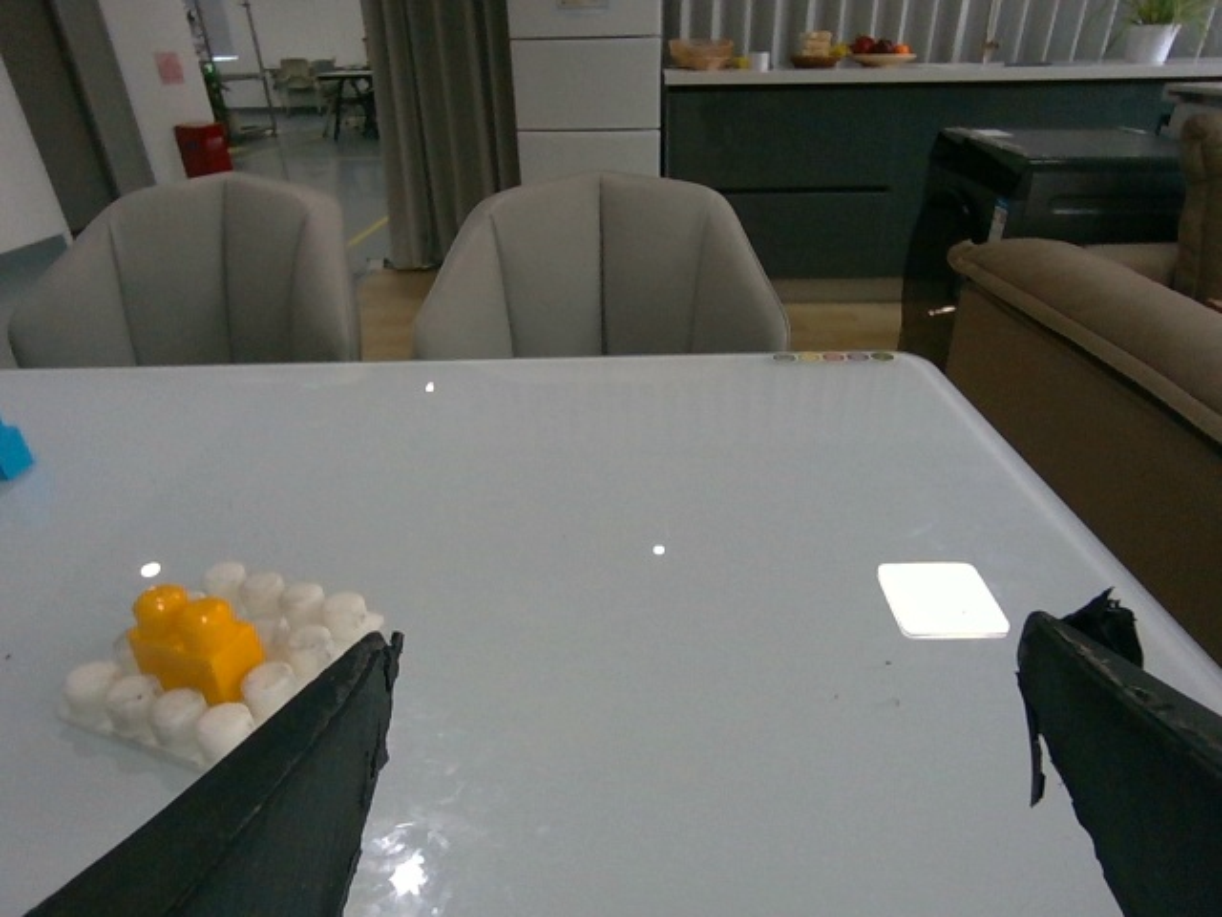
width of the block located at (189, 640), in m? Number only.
0.066

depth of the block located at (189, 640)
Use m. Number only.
0.395

